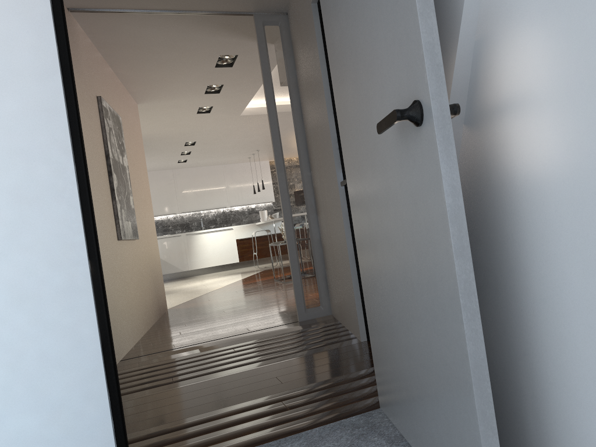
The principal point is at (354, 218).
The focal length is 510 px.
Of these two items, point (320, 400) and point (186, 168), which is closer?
point (320, 400)

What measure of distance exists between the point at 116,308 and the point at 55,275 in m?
2.35

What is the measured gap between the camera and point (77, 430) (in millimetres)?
1562

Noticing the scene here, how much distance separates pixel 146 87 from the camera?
559 cm

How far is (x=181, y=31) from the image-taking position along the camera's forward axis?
425 cm

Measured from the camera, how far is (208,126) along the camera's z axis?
7.90 m

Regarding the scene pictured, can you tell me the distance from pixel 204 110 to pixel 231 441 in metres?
5.80

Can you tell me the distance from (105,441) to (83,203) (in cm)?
75

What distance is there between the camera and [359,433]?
1793mm

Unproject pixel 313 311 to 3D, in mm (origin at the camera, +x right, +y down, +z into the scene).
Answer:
(-332, 756, 4149)

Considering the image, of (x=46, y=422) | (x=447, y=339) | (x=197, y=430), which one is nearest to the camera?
(x=447, y=339)

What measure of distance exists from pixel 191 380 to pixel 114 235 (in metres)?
1.70

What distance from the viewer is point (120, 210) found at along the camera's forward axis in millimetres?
4215

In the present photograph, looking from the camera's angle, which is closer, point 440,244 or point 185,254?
point 440,244

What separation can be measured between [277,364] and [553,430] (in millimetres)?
1989

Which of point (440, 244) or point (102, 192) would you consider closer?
point (440, 244)

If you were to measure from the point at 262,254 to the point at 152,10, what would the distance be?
28.6ft

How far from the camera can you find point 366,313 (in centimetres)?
199

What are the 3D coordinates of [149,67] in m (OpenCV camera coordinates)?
(-1.99, -1.47, 4.99)

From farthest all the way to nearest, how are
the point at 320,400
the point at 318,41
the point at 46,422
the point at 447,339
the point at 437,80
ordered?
1. the point at 318,41
2. the point at 320,400
3. the point at 46,422
4. the point at 447,339
5. the point at 437,80

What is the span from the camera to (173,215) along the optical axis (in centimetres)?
1203

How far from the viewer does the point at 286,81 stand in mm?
4189

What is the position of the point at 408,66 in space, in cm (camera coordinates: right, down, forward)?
(13, -35, 118)
